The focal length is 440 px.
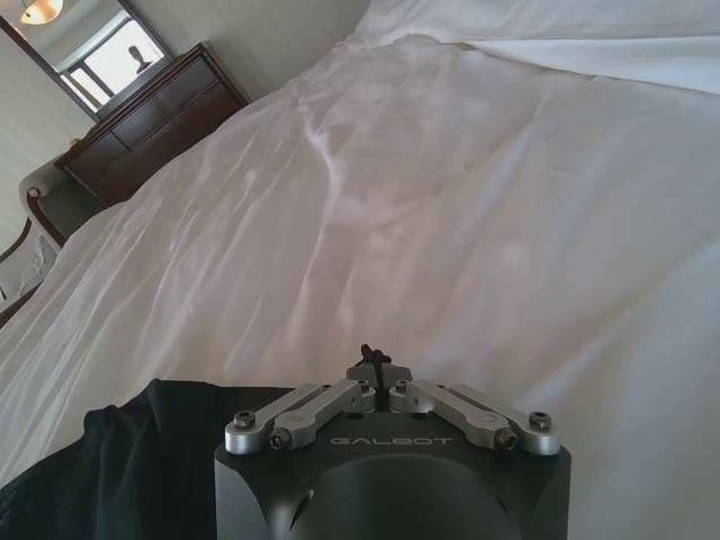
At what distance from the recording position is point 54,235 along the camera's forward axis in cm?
249.0

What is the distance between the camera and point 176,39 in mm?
2764

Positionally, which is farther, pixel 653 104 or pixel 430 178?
pixel 430 178

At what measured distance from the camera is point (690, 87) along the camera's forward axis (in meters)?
0.252

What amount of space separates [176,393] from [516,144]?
12.51 inches

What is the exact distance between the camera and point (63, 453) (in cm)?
37.9

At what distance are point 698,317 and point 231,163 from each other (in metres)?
0.830

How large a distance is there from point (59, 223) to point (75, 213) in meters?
0.182

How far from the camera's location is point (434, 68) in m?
0.542

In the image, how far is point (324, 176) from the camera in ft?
1.710

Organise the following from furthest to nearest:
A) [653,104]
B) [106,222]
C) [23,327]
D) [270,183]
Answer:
[106,222]
[23,327]
[270,183]
[653,104]

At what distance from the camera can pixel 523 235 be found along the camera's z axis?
0.247m

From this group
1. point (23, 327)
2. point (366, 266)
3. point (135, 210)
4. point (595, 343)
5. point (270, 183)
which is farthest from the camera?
point (135, 210)

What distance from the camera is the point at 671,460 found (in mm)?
139

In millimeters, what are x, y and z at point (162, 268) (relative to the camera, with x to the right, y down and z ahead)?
(-268, -8, 612)

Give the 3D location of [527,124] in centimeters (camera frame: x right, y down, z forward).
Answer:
(13.0, -11.3, 32.9)

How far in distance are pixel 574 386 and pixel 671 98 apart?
0.643 feet

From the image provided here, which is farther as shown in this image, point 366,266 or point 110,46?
point 110,46

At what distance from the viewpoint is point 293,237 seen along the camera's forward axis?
0.451m

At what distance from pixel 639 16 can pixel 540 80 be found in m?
0.088

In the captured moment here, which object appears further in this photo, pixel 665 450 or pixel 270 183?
pixel 270 183

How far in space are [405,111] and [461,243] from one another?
27.8 cm

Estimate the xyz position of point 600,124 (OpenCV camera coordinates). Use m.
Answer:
(0.153, -0.094, 0.271)
